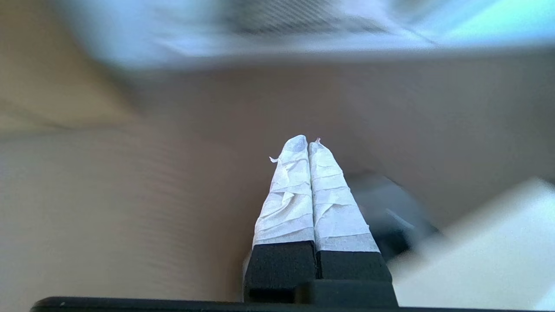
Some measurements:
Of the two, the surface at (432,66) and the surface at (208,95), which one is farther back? surface at (432,66)
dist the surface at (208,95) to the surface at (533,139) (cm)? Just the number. 141.5
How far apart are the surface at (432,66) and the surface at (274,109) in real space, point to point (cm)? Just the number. 67.1
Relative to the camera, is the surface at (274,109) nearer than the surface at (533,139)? yes
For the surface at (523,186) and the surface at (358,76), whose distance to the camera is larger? surface at (523,186)
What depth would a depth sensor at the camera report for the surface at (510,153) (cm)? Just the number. 118.3
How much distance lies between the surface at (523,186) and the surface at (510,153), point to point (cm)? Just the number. 15.4
